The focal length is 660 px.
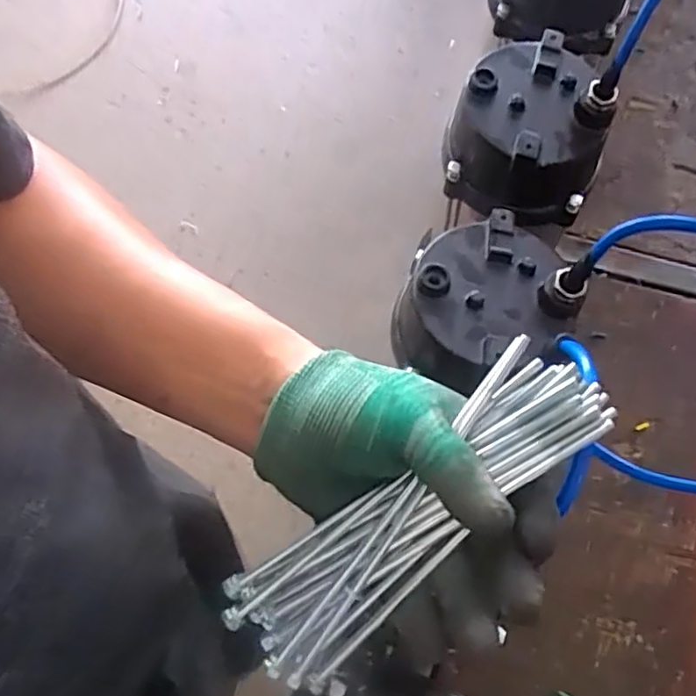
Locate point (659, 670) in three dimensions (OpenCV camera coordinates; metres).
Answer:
(0.274, 0.283, 0.533)

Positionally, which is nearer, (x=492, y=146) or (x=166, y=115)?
(x=492, y=146)

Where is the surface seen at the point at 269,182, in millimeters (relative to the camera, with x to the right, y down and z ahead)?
(-189, -413, 1765)

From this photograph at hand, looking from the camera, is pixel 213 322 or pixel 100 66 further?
pixel 100 66

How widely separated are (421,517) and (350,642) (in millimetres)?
64

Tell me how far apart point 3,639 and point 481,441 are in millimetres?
200

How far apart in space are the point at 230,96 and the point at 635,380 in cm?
145.0

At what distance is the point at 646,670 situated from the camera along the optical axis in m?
0.534

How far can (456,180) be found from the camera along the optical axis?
0.515m

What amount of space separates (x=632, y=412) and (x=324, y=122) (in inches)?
52.11

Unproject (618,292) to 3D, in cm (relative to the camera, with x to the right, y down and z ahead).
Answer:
(29.0, -5.8, 68.5)

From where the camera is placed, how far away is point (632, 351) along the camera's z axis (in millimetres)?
663

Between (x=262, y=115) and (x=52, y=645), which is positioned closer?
(x=52, y=645)

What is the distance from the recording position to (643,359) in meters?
0.658

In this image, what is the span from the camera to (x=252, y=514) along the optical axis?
0.560m

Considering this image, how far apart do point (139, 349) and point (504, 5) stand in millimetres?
442

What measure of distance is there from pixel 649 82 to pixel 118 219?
2.279 feet

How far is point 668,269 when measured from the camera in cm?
69.7

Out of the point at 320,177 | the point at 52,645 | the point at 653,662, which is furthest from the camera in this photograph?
the point at 320,177

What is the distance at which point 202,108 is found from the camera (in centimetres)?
179.9

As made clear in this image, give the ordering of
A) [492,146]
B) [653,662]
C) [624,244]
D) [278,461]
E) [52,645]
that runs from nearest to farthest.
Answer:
1. [52,645]
2. [278,461]
3. [492,146]
4. [653,662]
5. [624,244]

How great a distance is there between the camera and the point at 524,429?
29.7cm

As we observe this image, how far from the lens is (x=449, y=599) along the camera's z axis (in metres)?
0.280
